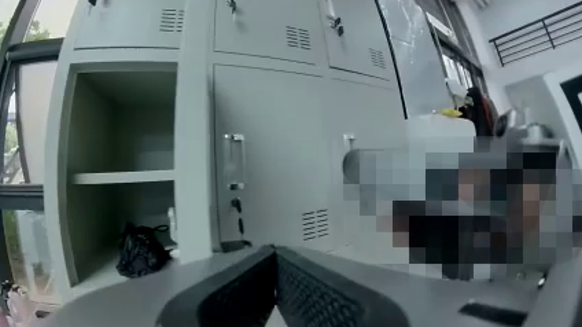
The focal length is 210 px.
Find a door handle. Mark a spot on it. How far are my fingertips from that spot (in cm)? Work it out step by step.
Where the fingertips would meet: at (287, 237), depth ≈ 11.0 cm
Door handle: at (236, 183), depth ≈ 38.3 cm
Ahead = object depth − fingertip depth = 38.3 − 11.0 = 27.3 cm
Right of the fingertips ≈ -7.7 cm
Down from the fingertips ≈ 2.5 cm
Total distance = √(ahead² + right² + down²) = √(27.3² + (-7.7)² + 2.5²) = 28.5 cm
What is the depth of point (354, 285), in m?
0.067
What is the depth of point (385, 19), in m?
0.712
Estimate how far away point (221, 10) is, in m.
0.425
